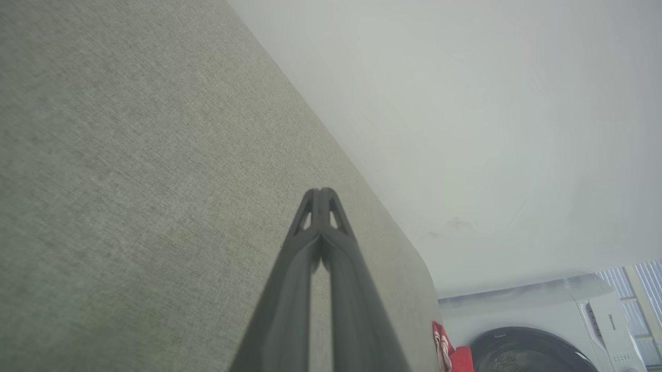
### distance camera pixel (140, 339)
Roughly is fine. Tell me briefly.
About 130 mm from the camera.

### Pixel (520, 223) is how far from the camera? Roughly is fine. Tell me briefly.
840 mm from the camera.

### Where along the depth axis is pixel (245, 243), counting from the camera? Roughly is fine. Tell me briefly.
202 mm from the camera.

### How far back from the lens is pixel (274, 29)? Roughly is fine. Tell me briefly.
Around 541 mm.

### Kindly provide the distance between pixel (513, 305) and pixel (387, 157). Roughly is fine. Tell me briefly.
Straight line: 948 mm.

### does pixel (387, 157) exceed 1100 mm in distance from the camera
no

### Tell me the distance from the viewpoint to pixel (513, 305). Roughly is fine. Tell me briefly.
Estimated at 1064 mm.

